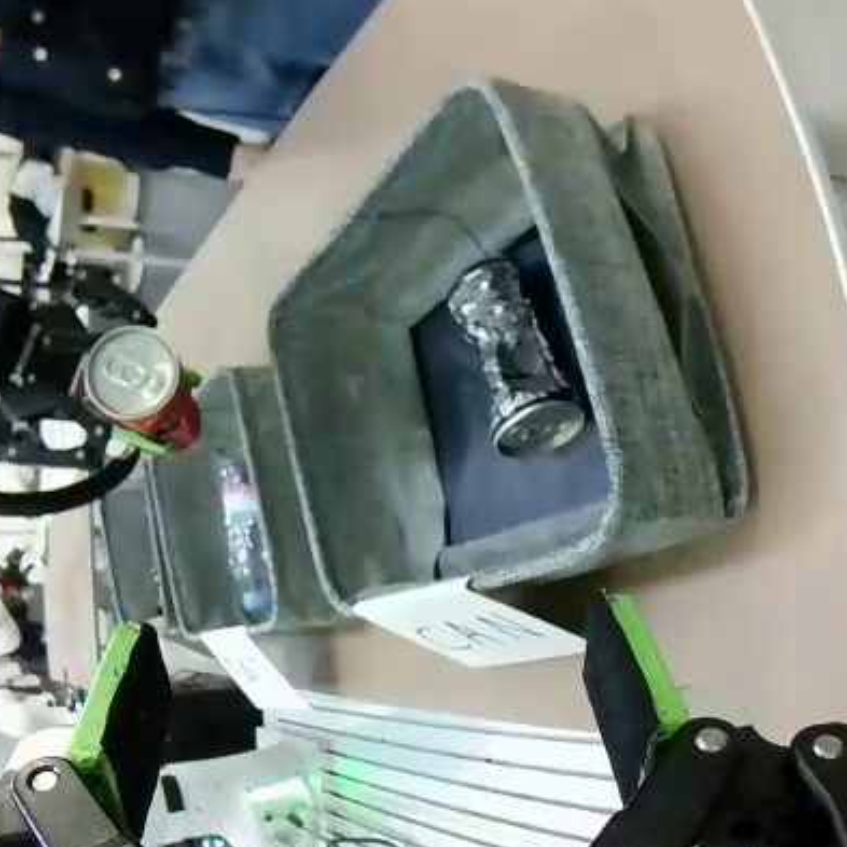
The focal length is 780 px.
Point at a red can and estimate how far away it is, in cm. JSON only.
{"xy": [139, 386], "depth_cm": 42.2}
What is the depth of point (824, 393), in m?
0.289
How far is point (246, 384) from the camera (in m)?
0.627
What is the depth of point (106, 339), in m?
0.422
